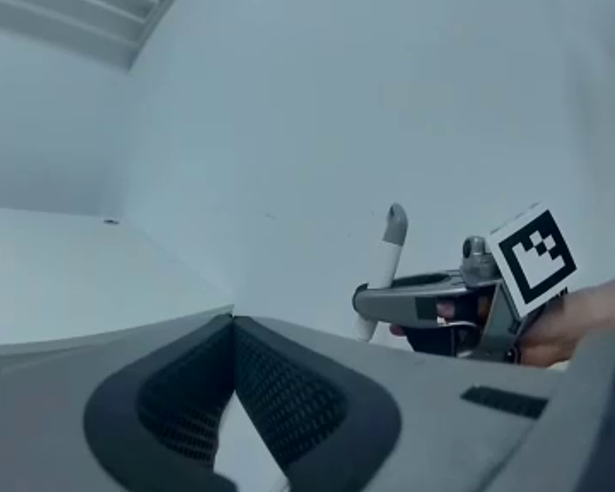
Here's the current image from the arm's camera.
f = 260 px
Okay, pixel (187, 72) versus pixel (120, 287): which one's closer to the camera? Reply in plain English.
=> Pixel (120, 287) is in front.
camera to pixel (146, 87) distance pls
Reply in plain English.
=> Its depth is about 94.1 centimeters.
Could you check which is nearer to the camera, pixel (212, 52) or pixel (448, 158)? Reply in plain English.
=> Pretty sure it's pixel (448, 158).
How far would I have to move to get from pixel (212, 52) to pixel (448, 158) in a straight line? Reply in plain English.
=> It comes to 80.1 centimeters.
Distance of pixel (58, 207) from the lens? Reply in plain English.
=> I'd say 103.3 centimeters.
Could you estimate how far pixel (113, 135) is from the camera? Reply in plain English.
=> About 115.3 centimeters from the camera.
